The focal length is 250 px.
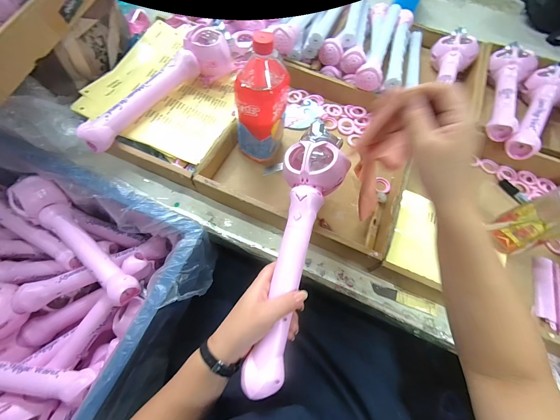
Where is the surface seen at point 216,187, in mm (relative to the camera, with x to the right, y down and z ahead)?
(-108, -39, 431)

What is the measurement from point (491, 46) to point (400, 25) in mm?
261

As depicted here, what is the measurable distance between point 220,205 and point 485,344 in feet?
1.36

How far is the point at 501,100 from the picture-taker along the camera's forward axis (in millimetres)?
548

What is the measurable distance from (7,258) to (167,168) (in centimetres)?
43.0

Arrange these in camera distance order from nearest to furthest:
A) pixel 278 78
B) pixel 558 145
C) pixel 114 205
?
pixel 278 78, pixel 114 205, pixel 558 145

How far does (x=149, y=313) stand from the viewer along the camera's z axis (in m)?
0.37

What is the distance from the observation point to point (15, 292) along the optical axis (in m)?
0.45

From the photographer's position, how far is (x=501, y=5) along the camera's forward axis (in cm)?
86.9

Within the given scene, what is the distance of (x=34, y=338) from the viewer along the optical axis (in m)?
0.47

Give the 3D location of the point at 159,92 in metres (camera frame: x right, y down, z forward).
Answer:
(-0.231, -0.225, 0.487)

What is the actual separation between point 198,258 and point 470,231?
37.4cm

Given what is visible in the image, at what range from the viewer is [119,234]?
22.84 inches

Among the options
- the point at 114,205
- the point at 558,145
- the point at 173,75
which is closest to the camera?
the point at 114,205

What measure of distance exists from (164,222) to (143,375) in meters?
0.28

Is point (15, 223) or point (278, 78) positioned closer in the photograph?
point (278, 78)

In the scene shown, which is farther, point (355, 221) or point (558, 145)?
point (558, 145)

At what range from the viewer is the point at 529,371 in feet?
0.79

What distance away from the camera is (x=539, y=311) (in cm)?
42.9

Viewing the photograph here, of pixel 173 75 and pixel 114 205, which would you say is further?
pixel 173 75

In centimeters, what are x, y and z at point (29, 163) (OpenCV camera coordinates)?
(-45.8, -8.5, 46.3)

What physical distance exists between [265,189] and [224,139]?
0.409 ft

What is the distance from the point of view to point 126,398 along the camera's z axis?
1.333 ft
